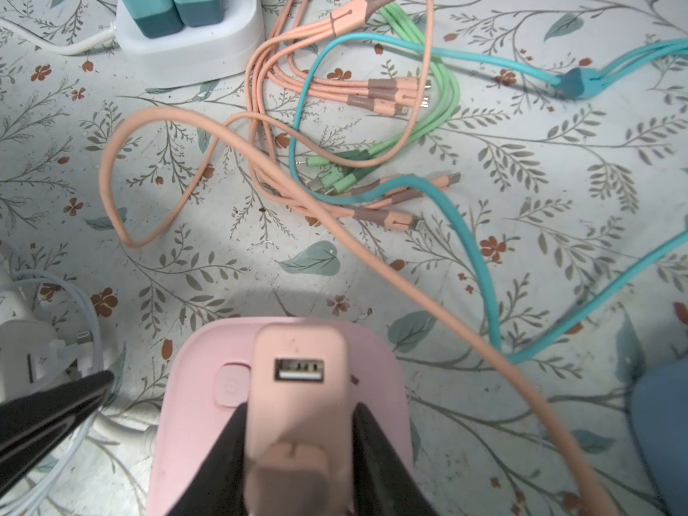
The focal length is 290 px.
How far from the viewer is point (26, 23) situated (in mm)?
213

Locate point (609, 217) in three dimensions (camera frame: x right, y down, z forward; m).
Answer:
(0.139, -0.021, 0.179)

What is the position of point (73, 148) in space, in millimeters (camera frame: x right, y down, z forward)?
(-189, -72, 178)

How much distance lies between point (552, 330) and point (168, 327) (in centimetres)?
19.3

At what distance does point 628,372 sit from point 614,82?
164mm

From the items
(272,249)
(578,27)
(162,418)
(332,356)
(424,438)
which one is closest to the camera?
(332,356)

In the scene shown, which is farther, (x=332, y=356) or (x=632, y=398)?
(x=632, y=398)

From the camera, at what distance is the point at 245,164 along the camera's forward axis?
180 millimetres

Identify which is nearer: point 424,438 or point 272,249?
point 424,438

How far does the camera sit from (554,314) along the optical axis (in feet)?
0.53

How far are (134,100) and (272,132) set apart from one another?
4.27 inches

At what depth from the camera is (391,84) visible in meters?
0.19

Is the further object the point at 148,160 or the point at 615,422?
the point at 148,160

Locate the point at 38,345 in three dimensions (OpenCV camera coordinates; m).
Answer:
(-0.142, 0.038, 0.118)

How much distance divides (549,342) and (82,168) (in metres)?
0.29

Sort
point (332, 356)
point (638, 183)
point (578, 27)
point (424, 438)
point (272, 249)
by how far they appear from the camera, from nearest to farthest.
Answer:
point (332, 356) < point (424, 438) < point (272, 249) < point (638, 183) < point (578, 27)

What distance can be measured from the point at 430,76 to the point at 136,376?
24.6 cm

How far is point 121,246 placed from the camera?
0.16 metres

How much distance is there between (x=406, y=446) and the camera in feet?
0.37

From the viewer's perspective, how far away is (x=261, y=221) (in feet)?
0.55

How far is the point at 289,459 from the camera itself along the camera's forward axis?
67mm

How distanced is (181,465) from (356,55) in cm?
24.3

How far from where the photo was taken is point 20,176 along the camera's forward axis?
0.557 ft
